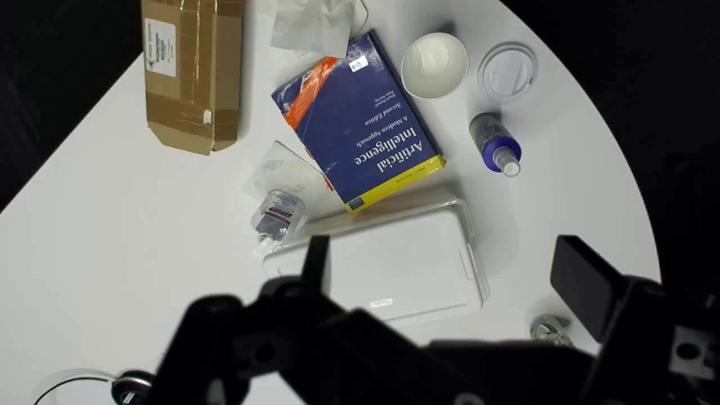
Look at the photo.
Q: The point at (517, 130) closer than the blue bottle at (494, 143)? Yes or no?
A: No.
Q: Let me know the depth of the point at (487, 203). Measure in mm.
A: 741
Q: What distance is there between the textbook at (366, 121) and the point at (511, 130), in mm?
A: 238
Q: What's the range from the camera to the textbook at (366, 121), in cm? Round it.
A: 65
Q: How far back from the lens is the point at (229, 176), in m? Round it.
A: 0.77
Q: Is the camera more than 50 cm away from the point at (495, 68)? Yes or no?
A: Yes.
